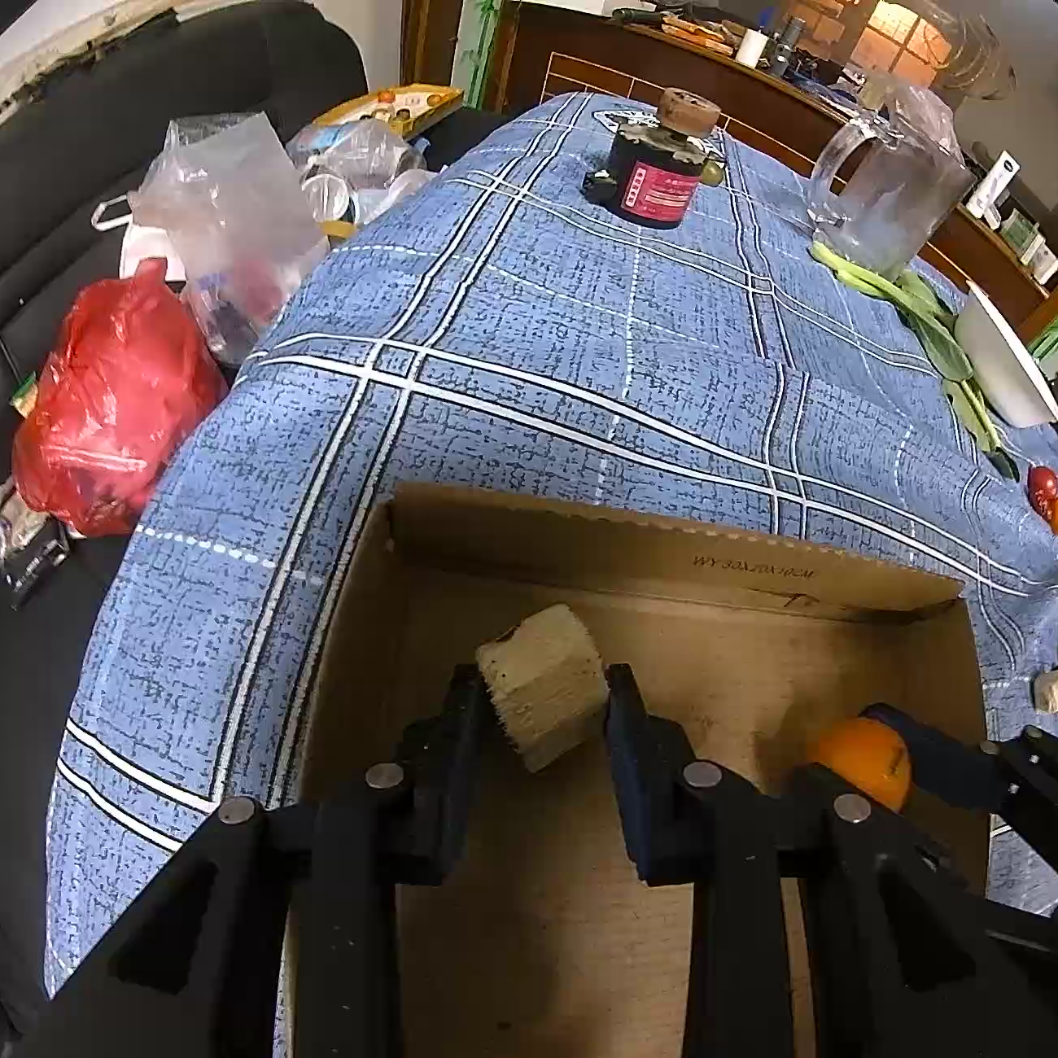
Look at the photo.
Tell me the width of the pale chunk in the real world. In inches, please. Tell me briefly.
=> Around 1.1 inches across.
